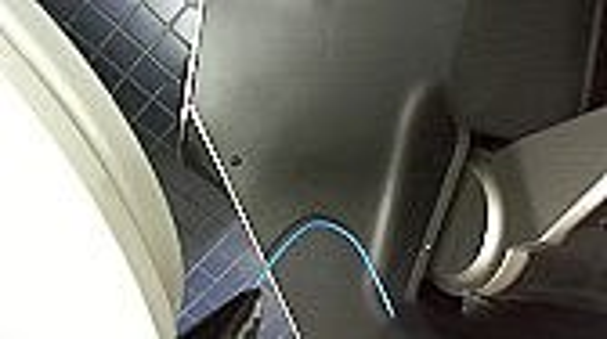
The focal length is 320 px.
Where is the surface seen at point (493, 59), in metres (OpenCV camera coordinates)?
(0.199, -0.122, 0.330)

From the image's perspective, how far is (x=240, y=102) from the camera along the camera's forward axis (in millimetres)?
273

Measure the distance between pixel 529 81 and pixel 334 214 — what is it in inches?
10.11

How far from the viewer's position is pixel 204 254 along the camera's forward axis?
25.83 inches

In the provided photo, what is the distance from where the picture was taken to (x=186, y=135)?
276 mm

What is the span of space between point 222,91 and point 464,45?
0.239 m

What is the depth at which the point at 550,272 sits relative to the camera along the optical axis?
244mm

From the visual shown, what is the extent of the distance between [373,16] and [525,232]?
0.681 feet

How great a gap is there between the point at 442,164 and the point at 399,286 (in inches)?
4.87

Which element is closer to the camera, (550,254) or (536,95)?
(550,254)

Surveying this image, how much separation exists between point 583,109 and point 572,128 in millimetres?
223

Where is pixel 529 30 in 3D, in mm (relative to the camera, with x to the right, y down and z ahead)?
(237, -153, 331)

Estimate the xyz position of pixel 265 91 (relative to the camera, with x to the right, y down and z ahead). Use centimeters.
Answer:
(-2.9, -7.4, 27.5)

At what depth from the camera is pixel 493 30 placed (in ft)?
1.058

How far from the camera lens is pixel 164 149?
0.584 meters

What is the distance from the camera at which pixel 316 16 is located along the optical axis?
0.268m

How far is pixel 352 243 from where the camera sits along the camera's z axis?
1.042ft

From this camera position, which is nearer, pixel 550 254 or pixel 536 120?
pixel 550 254

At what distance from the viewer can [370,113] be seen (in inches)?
11.57

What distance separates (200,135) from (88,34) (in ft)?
1.303
